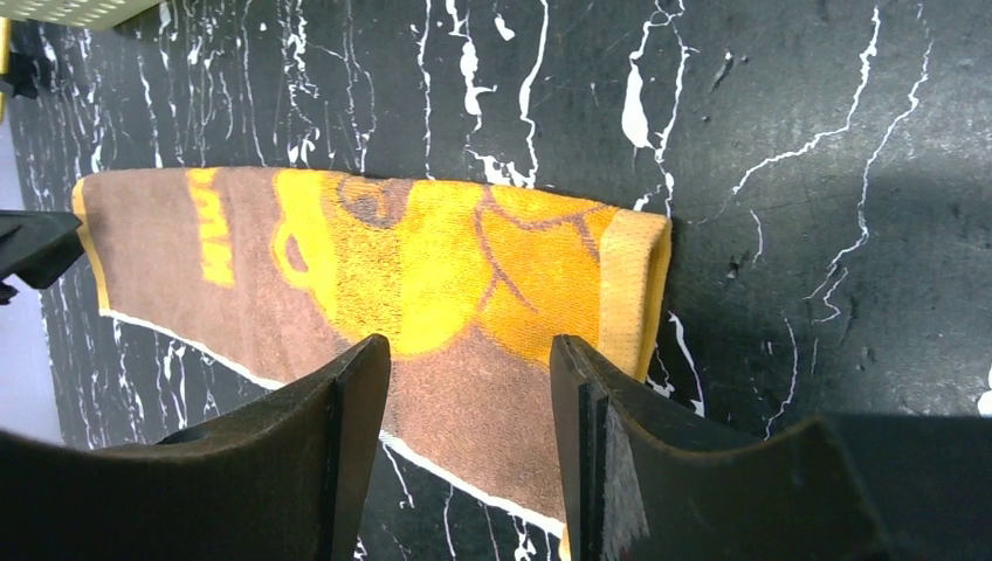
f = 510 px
forward distance from the jaw tips along the tool axis to the towel located at (263, 262) - 119 millimeters.
the towel located at (263, 262) L/R of the gripper - Left.
